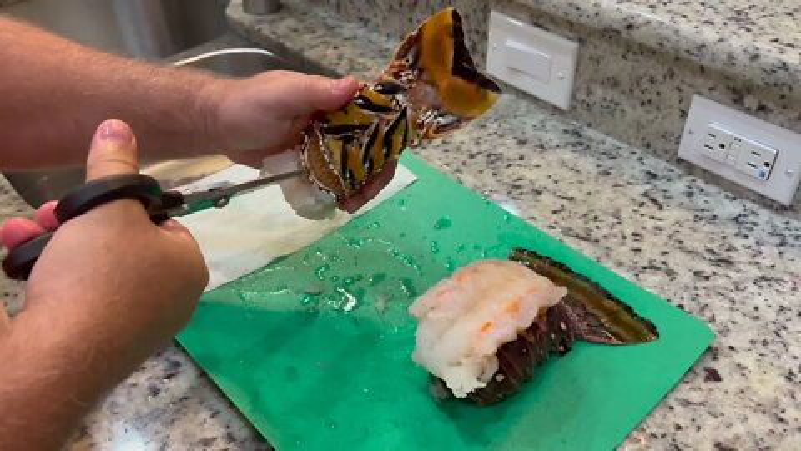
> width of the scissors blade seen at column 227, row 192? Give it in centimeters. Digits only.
1.3
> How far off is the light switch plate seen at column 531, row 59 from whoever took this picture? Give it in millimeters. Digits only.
1180
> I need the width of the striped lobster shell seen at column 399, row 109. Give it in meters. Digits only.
0.062
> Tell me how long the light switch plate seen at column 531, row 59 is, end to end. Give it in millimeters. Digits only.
97
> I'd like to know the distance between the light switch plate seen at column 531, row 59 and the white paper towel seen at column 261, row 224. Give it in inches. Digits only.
12.2
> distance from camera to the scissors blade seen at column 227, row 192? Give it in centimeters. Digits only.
98.5
